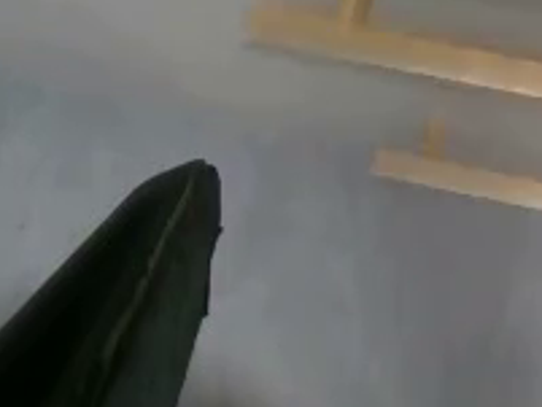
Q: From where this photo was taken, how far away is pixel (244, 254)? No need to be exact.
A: 70 cm
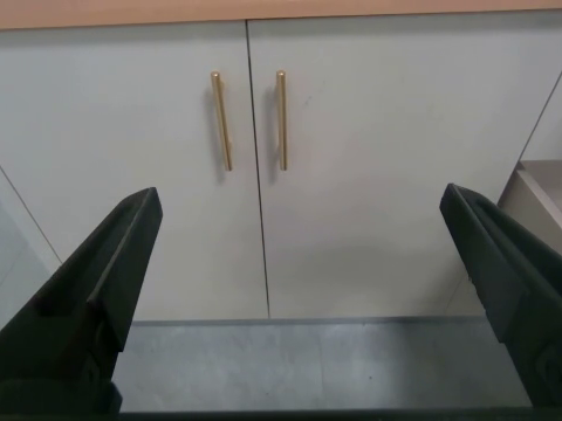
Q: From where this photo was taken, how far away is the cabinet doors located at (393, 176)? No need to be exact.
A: 59 cm
